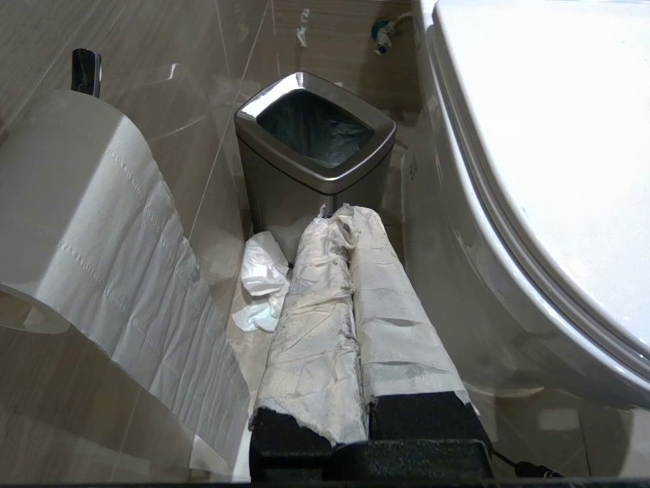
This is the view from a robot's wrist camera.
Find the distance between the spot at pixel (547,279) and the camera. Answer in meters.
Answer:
0.366 m or so.
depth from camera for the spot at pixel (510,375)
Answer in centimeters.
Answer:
That's 59.0 cm.
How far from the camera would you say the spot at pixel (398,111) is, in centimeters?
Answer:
Looks like 115.9 cm.
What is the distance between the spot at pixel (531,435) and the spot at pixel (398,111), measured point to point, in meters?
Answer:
Somewhere around 0.801 m.
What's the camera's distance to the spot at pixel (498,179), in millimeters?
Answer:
The camera is 403 mm from the spot at pixel (498,179).
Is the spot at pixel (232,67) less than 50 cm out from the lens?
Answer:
no
